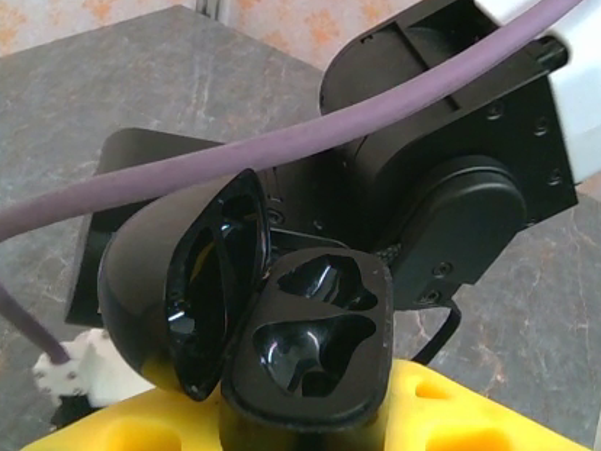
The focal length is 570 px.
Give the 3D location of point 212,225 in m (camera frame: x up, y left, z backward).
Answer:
(0.000, 0.012, -0.081)

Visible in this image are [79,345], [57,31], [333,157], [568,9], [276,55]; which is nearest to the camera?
[568,9]

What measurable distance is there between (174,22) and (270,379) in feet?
2.713

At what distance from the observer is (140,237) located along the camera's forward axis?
0.077 meters

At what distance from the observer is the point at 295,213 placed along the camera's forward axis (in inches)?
7.32

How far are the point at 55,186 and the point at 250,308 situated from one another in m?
0.475

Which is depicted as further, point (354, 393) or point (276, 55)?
point (276, 55)

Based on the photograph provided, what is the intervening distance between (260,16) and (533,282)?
581 millimetres

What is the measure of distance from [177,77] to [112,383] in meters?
0.514

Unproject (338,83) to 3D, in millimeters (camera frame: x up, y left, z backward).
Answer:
(49, -13, -195)

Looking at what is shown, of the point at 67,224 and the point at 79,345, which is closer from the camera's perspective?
the point at 79,345

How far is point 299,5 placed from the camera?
0.828m

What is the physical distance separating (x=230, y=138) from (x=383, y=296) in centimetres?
54.9

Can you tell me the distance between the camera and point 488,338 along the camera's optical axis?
1.562 ft

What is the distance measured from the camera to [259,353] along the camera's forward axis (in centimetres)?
7.5

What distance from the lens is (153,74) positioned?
2.257 feet

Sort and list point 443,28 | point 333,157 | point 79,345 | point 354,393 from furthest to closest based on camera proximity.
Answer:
point 79,345 > point 333,157 > point 443,28 > point 354,393

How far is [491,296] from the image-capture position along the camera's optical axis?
51.5cm

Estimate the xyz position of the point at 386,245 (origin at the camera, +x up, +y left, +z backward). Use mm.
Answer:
(-6, -26, -173)

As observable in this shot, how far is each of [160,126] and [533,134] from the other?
1.649 feet

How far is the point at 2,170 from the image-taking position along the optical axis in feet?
1.663

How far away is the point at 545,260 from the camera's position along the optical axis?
56.9cm

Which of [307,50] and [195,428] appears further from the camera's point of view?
[307,50]
